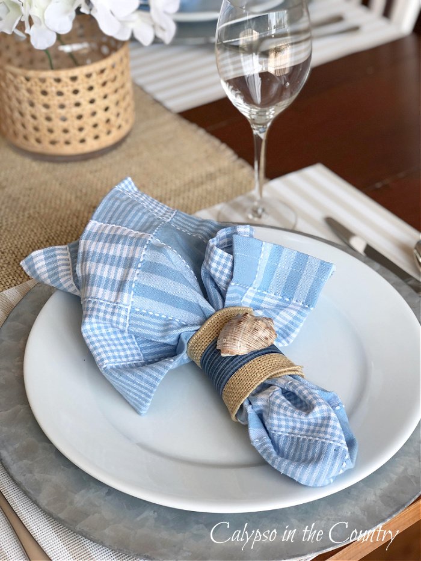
From this vantage point, how far off is the navy blue twine located at 227,363?
Answer:
63.4 centimetres
Tell me how far into the scene the wine glass stem located at 258,168 sits, measured from the camera.
Answer:
85.2 centimetres
Distance of the folded fabric napkin located at 180,313 from the lens?
Answer:
65.6 centimetres
